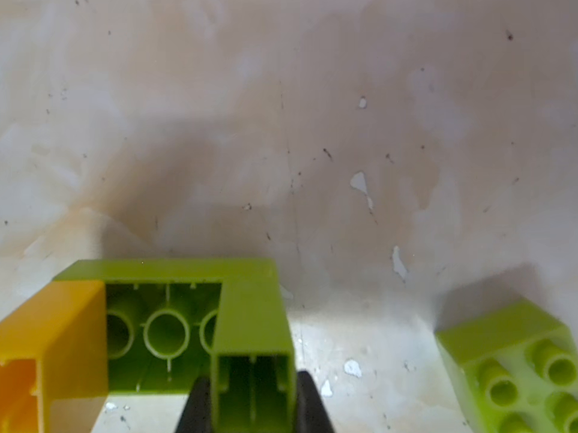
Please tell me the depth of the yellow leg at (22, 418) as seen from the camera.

7.7 centimetres

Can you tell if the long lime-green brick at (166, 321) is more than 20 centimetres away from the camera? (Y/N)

N

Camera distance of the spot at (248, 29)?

12.4 centimetres

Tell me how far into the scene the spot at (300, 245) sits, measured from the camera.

13.8 centimetres

